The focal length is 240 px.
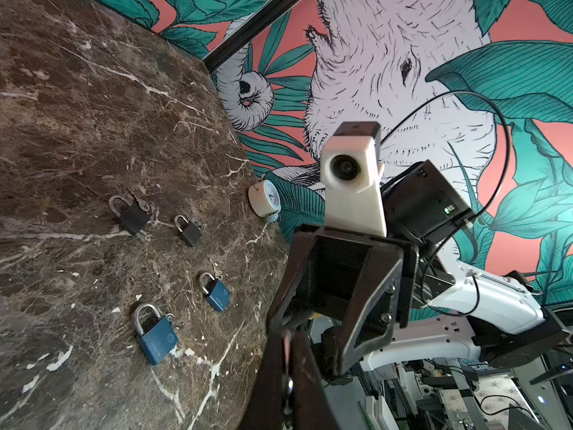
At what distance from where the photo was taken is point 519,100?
0.555 metres

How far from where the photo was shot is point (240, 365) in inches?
15.83

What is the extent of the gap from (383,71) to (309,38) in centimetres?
22.4

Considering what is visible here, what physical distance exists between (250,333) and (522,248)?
2.324 feet

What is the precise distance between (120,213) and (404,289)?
328mm

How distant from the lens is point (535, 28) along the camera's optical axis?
0.519m

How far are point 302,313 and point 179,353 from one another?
22.3 centimetres

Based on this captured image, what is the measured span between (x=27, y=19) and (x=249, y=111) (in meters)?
0.518

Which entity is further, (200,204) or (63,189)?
(200,204)

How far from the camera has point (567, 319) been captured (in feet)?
2.019

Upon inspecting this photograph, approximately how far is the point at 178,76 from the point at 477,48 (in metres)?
0.702

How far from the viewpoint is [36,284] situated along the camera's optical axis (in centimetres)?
22.1

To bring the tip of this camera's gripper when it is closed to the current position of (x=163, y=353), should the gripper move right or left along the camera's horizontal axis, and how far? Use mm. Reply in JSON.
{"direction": "left", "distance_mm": 143}

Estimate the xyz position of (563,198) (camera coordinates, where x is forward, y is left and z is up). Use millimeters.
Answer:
(576, -659, 37)

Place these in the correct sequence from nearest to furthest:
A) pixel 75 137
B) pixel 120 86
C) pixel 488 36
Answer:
pixel 75 137, pixel 120 86, pixel 488 36

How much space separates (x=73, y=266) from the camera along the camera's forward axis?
250mm

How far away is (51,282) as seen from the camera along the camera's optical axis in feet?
0.755

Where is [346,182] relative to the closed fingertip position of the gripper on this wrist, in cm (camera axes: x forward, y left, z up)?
(7.2, -4.3, 6.9)

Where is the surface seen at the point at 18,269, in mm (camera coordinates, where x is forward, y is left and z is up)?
(214, 238, -45)

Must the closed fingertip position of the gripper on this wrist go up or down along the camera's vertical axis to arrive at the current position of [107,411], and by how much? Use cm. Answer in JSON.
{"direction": "down", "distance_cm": 12.8}

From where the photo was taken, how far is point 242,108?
765mm

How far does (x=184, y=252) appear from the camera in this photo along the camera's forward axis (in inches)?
15.15

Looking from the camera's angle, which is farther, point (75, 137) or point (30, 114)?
point (75, 137)

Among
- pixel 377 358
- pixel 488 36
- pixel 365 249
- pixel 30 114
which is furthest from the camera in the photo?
pixel 488 36

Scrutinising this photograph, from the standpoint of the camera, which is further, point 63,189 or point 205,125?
point 205,125

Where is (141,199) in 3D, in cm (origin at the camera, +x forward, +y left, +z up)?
(34.9, 21.1, 2.2)

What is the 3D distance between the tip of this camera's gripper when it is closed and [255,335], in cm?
40.2
